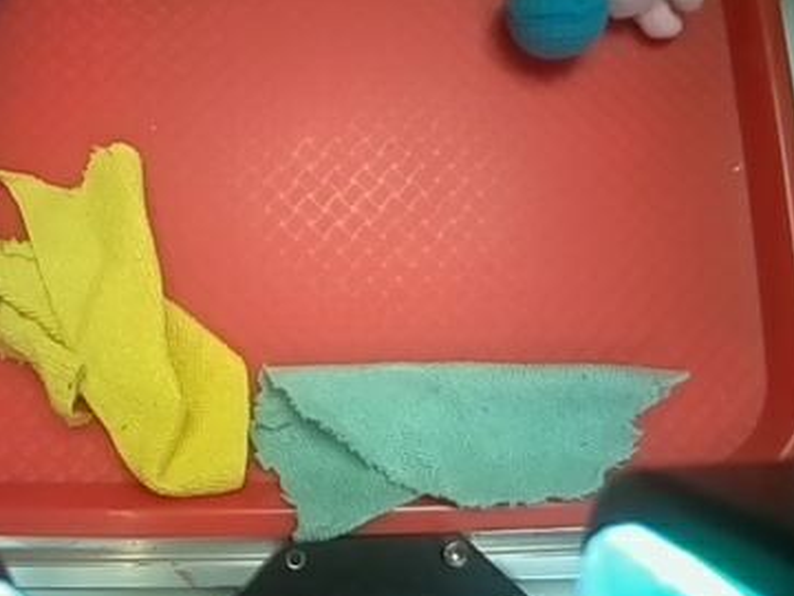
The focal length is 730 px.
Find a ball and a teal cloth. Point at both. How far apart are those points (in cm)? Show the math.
Ball: at (554, 7), depth ≈ 28.0 cm
Teal cloth: at (462, 431), depth ≈ 28.0 cm
Gap in the image plane ≈ 16.9 cm
Depth gap = 28.0 - 28.0 = 0.0 cm
Straight-line distance = sqrt(gap in the image plane^2 + depth gap^2) = sqrt(16.9^2 + 0.0^2) = 16.9 cm
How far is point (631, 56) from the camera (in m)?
0.316
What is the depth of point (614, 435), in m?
0.286
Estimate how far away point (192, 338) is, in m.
0.285
